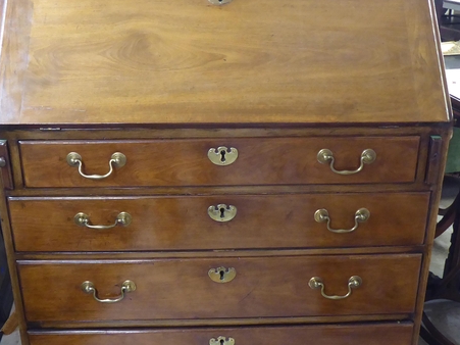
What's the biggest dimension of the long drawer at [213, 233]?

2.8 ft

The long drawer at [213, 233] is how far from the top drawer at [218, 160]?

0.6 ft

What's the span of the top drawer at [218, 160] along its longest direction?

2.6 ft

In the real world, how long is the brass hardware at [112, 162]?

0.4 ft

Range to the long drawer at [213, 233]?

5.8 ft

